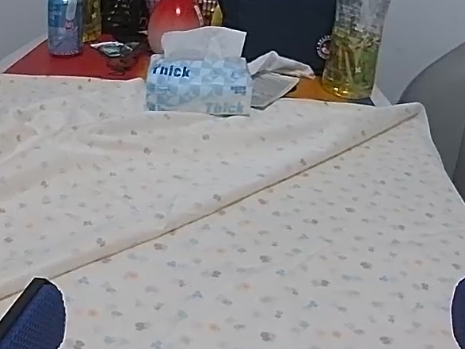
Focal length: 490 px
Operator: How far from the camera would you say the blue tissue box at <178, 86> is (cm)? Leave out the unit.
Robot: 60.9
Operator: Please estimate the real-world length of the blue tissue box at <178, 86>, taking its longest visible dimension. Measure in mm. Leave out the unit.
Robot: 133
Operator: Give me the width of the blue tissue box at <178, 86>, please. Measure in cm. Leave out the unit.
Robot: 6.9
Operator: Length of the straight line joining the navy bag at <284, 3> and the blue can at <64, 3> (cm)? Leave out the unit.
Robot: 37.7
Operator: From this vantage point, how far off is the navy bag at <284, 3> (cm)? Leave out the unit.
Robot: 79.7
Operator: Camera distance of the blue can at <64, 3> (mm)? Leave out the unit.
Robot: 766
